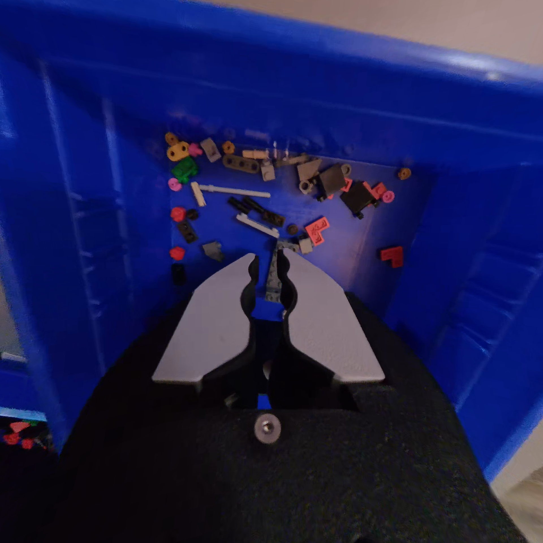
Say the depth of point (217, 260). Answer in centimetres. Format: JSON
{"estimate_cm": 17.5}
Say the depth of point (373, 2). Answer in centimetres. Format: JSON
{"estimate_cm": 12.2}
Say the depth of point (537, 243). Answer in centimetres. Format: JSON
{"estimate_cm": 10.2}
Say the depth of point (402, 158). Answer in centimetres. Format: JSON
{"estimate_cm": 13.1}
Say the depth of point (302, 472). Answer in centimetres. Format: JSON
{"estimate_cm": 4.3}
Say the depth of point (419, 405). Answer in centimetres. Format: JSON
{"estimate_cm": 5.7}
